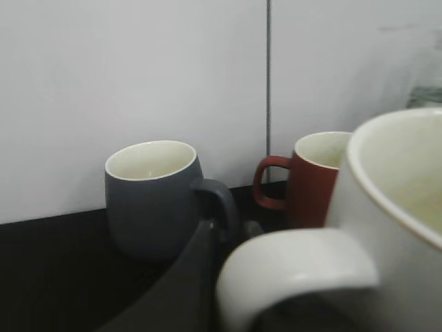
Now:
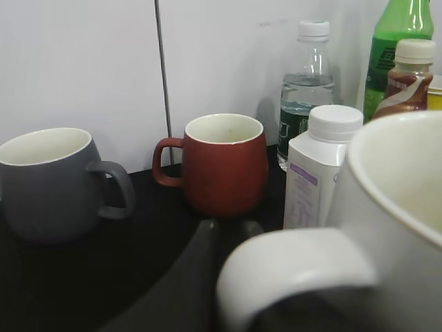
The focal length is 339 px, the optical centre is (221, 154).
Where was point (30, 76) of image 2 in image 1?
[139, 87]
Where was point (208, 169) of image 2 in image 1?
[323, 196]
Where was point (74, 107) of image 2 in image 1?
[177, 119]
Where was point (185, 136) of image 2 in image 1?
[294, 155]
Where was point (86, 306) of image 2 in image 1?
out of view
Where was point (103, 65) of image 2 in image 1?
[208, 76]
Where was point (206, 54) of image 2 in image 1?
[317, 64]
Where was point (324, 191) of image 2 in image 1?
out of view
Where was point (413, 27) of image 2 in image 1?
out of view
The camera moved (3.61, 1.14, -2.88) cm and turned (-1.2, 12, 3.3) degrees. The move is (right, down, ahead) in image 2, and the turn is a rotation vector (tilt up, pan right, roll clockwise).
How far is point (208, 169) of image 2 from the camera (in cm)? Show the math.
Same point in image 1: (323, 196)
Lens distortion: small
Corrected for the turn = (323, 196) rotated by (1.2, -12, -3.3) degrees = (251, 184)
Disparity in x = 251 - 208 = 43 px
Pixels from centre = 251 - 221 = 30 px
Depth = (focal length · move right - pixels from centre · move ahead) / disparity = (339 · 3.61 - 30 · (-2.88)) / 43 = (1223.79 - (-86.4)) / 43 = 1310.19 / 43 = 30.5 cm
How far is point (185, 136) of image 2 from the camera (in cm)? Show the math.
Same point in image 1: (294, 155)
Lens distortion: small
Corrected for the turn = (294, 155) rotated by (1.2, -12, -3.3) degrees = (222, 146)
Disparity in x = 222 - 185 = 37 px
Pixels from centre = 222 - 221 = 1 px
Depth = (focal length · move right - pixels from centre · move ahead) / disparity = (339 · 3.61 - 1 · (-2.88)) / 37 = (1223.79 - (-2.88)) / 37 = 1226.67 / 37 = 33.2 cm
